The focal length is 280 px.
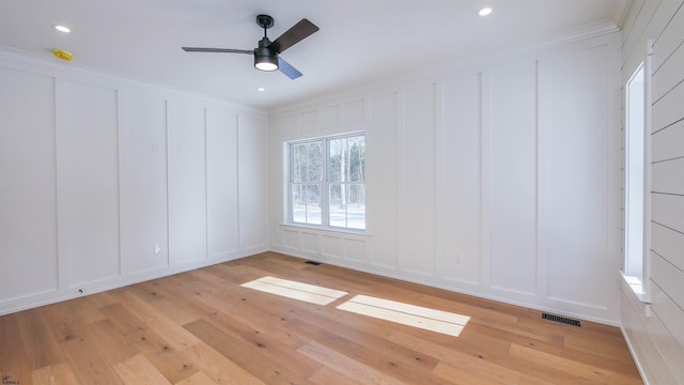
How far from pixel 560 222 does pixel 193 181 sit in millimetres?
4924

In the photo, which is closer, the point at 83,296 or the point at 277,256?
the point at 83,296

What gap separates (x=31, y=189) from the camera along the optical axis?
3150mm

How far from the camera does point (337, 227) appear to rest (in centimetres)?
484

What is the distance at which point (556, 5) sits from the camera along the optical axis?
232 cm

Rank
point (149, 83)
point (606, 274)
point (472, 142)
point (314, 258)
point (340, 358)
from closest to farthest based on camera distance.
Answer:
1. point (340, 358)
2. point (606, 274)
3. point (472, 142)
4. point (149, 83)
5. point (314, 258)

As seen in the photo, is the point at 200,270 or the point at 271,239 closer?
the point at 200,270

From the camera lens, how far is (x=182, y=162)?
4418mm

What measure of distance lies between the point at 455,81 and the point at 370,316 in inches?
113

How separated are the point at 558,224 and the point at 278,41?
10.4 ft

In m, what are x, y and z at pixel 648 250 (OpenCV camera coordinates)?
(1.95, 0.37, 1.80)

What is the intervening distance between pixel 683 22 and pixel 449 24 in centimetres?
156

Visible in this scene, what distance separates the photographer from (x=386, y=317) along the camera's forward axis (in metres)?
2.86

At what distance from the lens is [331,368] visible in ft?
6.80

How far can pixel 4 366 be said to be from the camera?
212 cm

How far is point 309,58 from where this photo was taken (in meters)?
3.25

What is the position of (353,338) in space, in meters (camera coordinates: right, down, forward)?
(0.10, 1.28, 2.48)

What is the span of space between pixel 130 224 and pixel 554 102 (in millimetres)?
5328

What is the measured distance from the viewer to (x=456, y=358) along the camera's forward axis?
7.09 ft

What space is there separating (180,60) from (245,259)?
10.7ft

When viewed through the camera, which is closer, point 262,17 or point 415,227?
point 262,17

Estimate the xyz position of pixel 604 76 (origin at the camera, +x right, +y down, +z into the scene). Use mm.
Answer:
(2447, -1082, 2637)

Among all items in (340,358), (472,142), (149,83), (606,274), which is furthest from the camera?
(149,83)
